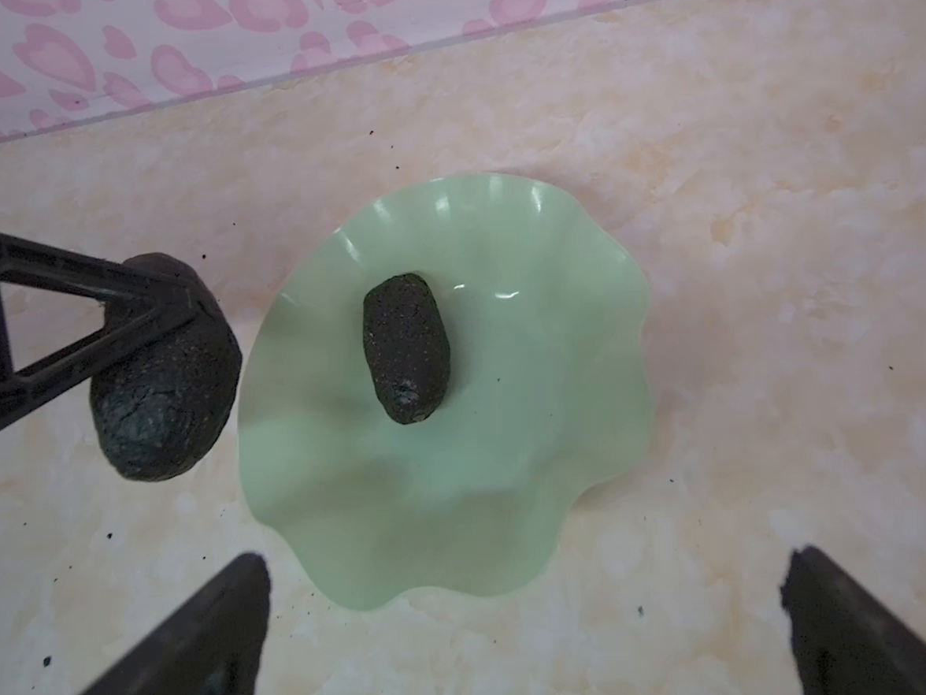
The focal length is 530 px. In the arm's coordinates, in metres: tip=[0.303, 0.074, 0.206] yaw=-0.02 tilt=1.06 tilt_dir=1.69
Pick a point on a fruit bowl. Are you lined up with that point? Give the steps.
Fruit bowl: at (435, 501)
Spot straight below the gripper: (614, 618)
Error right in the image ≈ -0.092 m
Error up in the image ≈ 0.053 m
Image right, in the arm's axes = (cos(yaw), sin(yaw)) = (cos(-0.02), sin(-0.02)) = (1.000, -0.020)
Image up, in the arm's axes = (-sin(yaw), cos(yaw)) = (0.020, 1.000)
Move = error right × image right + error up × image up = -0.092 × (1.000, -0.020) + 0.053 × (0.020, 1.000) = (-0.091, 0.055) m
Target = tip + move = (0.303, 0.074) + (-0.091, 0.055) = (0.212, 0.129) m
Distance to move = √((-0.091)² + 0.055²) = 0.106 m
Lined up (within 0.02 m)? 0.106 ≥ 0.02, so no
